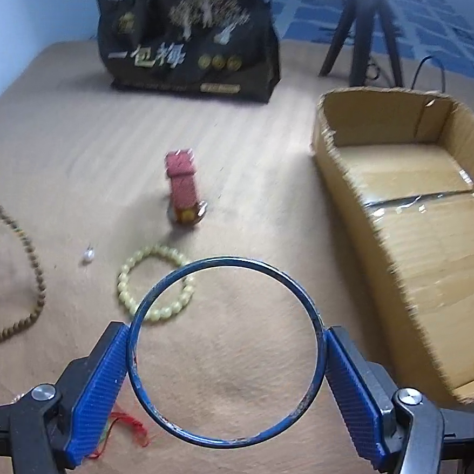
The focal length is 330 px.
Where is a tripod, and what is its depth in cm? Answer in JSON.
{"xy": [361, 32], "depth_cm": 27.3}
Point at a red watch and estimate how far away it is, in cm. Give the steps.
Location: (185, 194)
Edge pixels: (174, 151), (191, 225)
Span in the image = sqrt((191 - 174)**2 + (225 - 151)**2) = 76 px
True span ~ 5.8 cm
Depth = focal length * true span / span in the image = 330 * 5.8 / 76 = 25.2 cm
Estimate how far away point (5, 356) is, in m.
0.213
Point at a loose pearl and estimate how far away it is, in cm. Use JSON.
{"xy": [88, 255], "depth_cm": 25.4}
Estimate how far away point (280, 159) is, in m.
0.304
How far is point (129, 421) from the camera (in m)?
0.183
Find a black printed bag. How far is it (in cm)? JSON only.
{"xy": [191, 38], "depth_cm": 33.8}
